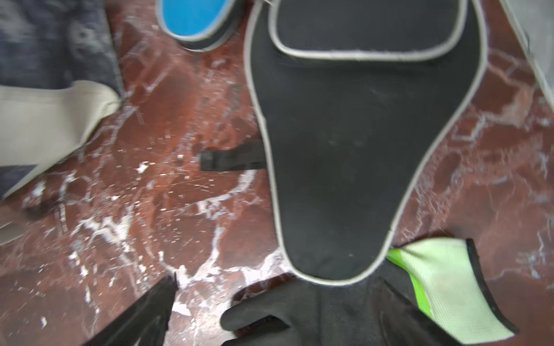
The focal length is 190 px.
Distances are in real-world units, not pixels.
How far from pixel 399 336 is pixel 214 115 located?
22.5 cm

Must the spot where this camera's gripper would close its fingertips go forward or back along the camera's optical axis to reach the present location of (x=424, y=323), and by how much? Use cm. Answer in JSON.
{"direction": "back", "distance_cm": 3.0}

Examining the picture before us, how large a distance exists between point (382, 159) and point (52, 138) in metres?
0.321

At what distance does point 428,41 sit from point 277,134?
13.6 centimetres

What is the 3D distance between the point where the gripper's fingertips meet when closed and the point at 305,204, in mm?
86

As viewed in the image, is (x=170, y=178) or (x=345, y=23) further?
(x=170, y=178)

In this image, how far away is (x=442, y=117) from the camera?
0.154m

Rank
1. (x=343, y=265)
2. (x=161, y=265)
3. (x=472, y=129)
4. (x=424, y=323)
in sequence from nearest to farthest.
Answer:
(x=424, y=323) → (x=343, y=265) → (x=472, y=129) → (x=161, y=265)

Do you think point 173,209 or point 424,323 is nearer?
point 424,323

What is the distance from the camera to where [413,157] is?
0.515 feet

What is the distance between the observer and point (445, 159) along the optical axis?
0.186m

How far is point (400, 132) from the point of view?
0.519ft

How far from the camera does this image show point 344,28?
0.530 ft

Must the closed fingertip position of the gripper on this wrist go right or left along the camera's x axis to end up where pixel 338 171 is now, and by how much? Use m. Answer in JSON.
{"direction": "right", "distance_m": 0.057}

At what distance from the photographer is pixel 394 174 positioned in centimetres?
15.9

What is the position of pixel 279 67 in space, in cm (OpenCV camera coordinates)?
(0.9, -9.3, 18.2)

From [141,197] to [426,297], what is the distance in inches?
12.30

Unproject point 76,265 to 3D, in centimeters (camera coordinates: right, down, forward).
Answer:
(-24.2, 10.6, 24.2)

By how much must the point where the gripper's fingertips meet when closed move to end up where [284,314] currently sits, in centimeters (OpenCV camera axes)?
(1.3, 7.4, 9.0)

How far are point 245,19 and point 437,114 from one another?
21.5 cm

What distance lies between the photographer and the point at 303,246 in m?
0.168

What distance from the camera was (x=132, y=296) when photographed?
0.749 ft

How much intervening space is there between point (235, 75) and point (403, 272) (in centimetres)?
25.1

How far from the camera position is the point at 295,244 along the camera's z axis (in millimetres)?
170

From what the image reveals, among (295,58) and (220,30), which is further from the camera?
(220,30)

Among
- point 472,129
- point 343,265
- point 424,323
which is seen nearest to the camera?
point 424,323

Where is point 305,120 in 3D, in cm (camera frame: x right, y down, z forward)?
(3.1, -4.6, 17.6)
